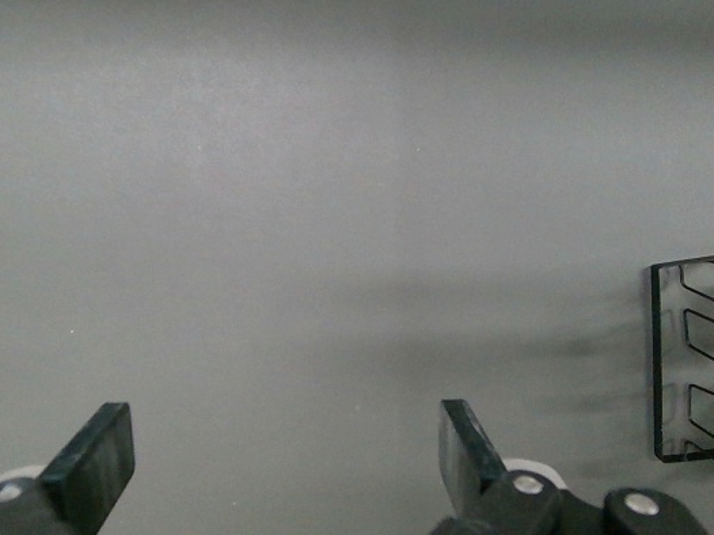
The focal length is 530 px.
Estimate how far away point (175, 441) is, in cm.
59.6
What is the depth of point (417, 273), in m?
0.571
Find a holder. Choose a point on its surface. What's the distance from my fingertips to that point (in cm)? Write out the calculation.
Where the fingertips would meet: at (287, 435), depth ≈ 16.4 cm
Holder: at (705, 359), depth ≈ 58.2 cm
Forward = object depth − fingertip depth = 58.2 − 16.4 = 41.8 cm
Right of the fingertips ≈ 44.0 cm
Down from the fingertips ≈ 7.4 cm
Straight-line distance = √(forward² + right² + down²) = √(41.8² + 44.0² + 7.4²) = 61.1 cm
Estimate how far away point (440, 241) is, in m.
0.567
